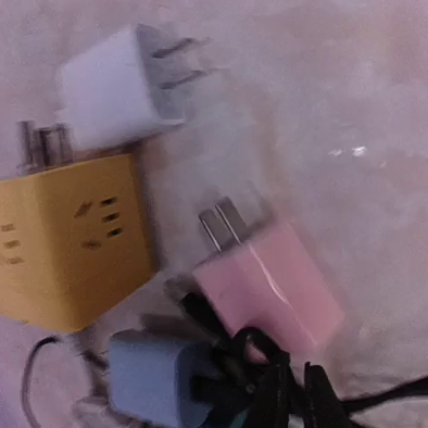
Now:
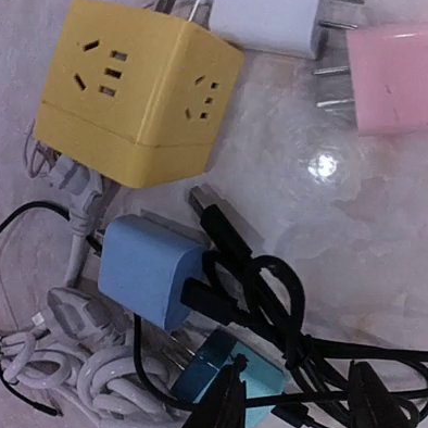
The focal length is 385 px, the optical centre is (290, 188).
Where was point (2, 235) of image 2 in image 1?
[33, 365]
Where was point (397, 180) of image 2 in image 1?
[302, 218]
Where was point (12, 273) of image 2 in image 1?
[54, 393]
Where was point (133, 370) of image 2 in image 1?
out of view
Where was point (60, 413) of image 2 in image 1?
out of view
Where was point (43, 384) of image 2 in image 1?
out of view
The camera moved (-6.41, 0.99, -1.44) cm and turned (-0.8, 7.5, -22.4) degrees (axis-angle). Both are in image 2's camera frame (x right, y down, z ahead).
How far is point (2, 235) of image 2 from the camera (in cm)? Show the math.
Same point in image 1: (33, 365)
Lens distortion: too large to triangulate
Depth: about 21.7 cm
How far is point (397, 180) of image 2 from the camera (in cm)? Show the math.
Same point in image 1: (302, 218)
Lens distortion: small
Corrected for the turn = (302, 218) rotated by (0.8, -7.5, 22.4) degrees = (241, 205)
Shift in x = 241 - 397 = -156 px
Pixels from centre = 241 - 290 = -49 px
Depth = (focal length * move right - pixels from centre * move ahead) / shift = (385 * (-6.41) - (-49) * (-1.44)) / (-156) = (-2467.85 - 70.56) / (-156) = -2538.41 / (-156) = 16.3 cm
